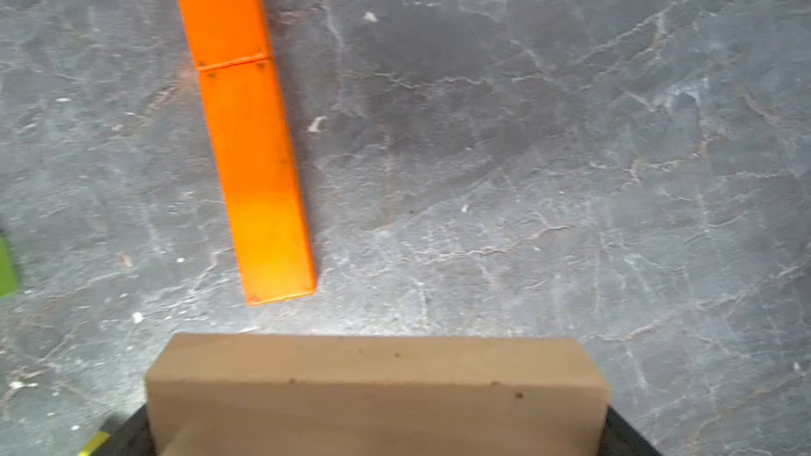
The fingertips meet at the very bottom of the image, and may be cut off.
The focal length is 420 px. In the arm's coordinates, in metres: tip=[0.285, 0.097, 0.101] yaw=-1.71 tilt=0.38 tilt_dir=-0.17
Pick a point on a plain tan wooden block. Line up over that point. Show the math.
Plain tan wooden block: at (280, 417)
Where the gripper would land: (379, 432)
Offset right in the picture ≈ -0.020 m
Offset up in the picture ≈ 0.011 m
Picture right, in the arm's axes = (cos(yaw), sin(yaw)) = (cos(-1.71), sin(-1.71)) = (-0.139, -0.990)
Picture up, in the arm's axes = (-sin(yaw), cos(yaw)) = (0.990, -0.139)
Move = offset right · picture right + offset up · picture up = -0.020 · (-0.139, -0.990) + 0.011 · (0.990, -0.139) = (0.014, 0.018) m
Target = tip + move = (0.285, 0.097) + (0.014, 0.018) = (0.299, 0.115) m
Distance to move = √(0.014² + 0.018²) = 0.023 m
Lined up before moving (within 0.02 m)? 0.023 ≥ 0.02, so no
